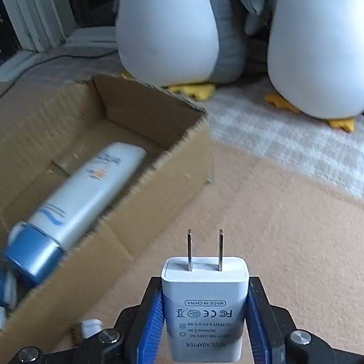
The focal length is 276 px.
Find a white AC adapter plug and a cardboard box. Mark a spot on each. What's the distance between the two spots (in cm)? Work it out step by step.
White AC adapter plug: pixel (204, 306), depth ≈ 10.2 cm
Cardboard box: pixel (153, 101), depth ≈ 22.0 cm
Gap in the image plane ≈ 13.9 cm
Depth gap = 22.0 - 10.2 = 11.8 cm
Straight-line distance = √(gap in the image plane² + depth gap²) = √(13.9² + 11.8²) = 18.2 cm
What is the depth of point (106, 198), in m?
0.197
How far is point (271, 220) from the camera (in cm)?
20.9
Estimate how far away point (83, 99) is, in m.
0.258
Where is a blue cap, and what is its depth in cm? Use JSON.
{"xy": [35, 255], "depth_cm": 15.4}
